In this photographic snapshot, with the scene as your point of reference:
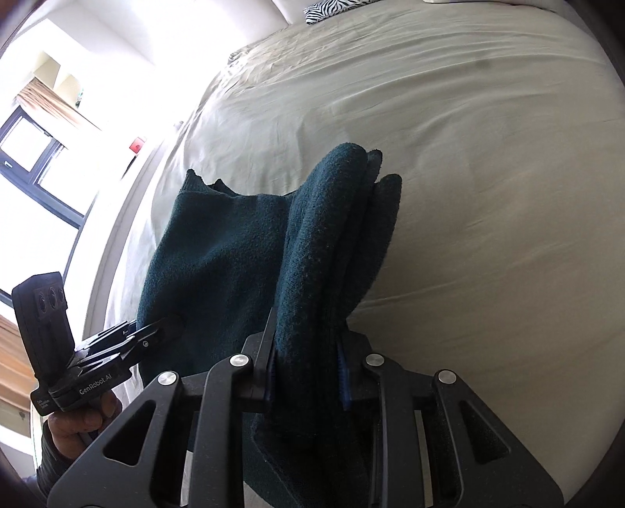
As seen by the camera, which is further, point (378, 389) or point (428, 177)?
point (428, 177)

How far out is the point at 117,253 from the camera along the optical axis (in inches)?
42.76

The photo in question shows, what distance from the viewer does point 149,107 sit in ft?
4.711

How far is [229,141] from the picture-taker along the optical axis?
571mm

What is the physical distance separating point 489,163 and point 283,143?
354mm

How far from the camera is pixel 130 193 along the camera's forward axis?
4.053ft

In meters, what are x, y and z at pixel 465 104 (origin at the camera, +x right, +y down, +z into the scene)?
(0.247, -0.224, 0.265)

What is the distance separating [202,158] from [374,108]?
0.489 m

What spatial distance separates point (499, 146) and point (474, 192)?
88mm

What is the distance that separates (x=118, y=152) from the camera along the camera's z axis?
65.87 inches

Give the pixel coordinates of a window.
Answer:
(35, 156)

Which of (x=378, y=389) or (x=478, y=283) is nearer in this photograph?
(x=378, y=389)

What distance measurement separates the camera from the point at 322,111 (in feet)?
1.379

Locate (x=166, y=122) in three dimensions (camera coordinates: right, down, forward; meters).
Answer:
(-1.177, -1.073, 1.615)

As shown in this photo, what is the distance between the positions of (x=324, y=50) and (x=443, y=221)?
0.762m

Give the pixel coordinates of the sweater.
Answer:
[219,254]

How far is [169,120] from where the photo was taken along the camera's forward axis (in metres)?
1.608

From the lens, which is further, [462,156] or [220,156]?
[220,156]

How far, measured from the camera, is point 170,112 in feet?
5.222
